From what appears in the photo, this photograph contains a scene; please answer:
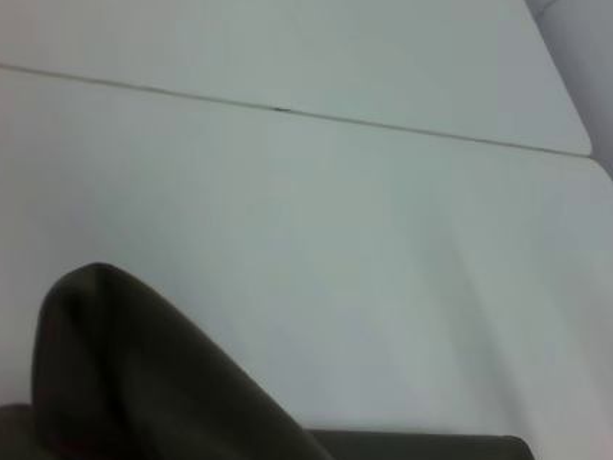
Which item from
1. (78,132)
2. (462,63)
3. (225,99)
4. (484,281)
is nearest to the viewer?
(78,132)

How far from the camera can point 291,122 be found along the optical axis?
1.923 feet

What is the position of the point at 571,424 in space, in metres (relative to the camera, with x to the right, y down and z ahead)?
(0.190, 0.141, 0.646)

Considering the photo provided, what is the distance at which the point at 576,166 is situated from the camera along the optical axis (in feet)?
2.869

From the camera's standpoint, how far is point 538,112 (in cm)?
87.2

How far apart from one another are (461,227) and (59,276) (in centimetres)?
35.4

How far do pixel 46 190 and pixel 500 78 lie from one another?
1.771ft

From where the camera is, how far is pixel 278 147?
0.564m

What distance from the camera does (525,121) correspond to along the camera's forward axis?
84.2 centimetres

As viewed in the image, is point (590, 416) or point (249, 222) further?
point (590, 416)

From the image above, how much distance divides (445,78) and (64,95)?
0.405 meters

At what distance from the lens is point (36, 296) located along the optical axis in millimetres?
391

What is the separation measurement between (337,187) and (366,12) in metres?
0.208

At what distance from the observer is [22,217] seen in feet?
1.327

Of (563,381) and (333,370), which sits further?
(563,381)

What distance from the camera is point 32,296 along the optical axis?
38.9cm

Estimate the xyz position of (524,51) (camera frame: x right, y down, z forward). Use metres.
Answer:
(0.223, -0.185, 0.922)

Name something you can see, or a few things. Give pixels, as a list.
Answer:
- shirt (167, 459)
